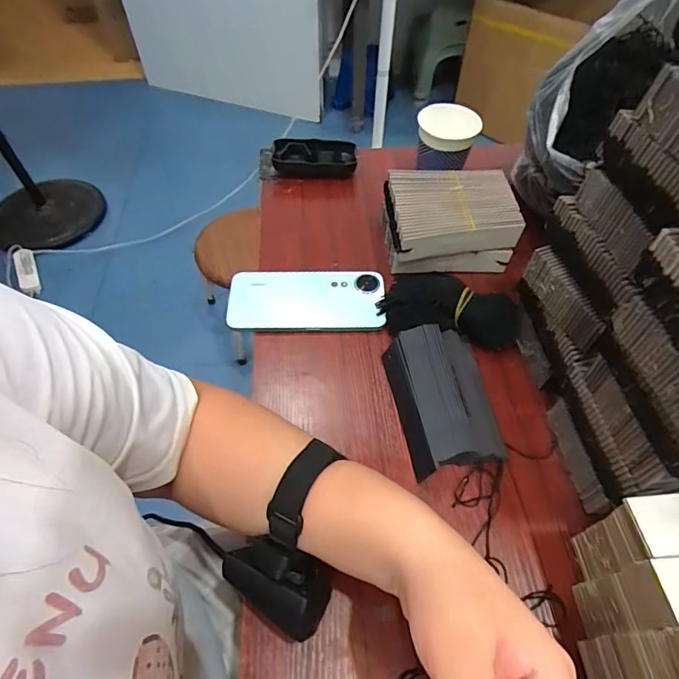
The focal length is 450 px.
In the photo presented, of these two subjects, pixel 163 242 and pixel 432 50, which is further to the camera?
pixel 432 50

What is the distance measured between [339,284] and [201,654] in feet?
1.147

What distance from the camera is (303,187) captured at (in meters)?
0.584

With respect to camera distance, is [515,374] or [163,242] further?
[163,242]

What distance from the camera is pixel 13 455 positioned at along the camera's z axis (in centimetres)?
19.3

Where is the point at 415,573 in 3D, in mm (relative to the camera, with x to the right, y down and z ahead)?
(38, 118, 226)

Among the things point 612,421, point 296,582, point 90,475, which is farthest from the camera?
point 612,421

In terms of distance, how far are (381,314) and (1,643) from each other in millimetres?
363

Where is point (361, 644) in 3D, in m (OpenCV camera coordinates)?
(0.015, 0.208, 0.305)

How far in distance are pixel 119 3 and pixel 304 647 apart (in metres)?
2.781

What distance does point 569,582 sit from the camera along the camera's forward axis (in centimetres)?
33.1

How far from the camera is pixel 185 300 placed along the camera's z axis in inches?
57.45

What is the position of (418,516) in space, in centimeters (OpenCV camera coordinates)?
(4.4, 9.9, 25.0)

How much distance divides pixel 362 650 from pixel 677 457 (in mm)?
234

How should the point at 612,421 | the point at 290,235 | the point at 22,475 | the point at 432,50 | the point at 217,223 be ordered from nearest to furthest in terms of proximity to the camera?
the point at 22,475 → the point at 612,421 → the point at 290,235 → the point at 217,223 → the point at 432,50

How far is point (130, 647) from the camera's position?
0.671 feet

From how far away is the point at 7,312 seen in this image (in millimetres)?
219

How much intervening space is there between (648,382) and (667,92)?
17.6 cm

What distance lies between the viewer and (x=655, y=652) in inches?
9.31

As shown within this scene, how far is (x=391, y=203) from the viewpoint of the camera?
0.476 m

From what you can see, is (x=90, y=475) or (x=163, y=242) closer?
(x=90, y=475)

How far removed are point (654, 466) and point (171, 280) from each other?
56.68 inches

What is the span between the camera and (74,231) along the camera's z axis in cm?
163.4
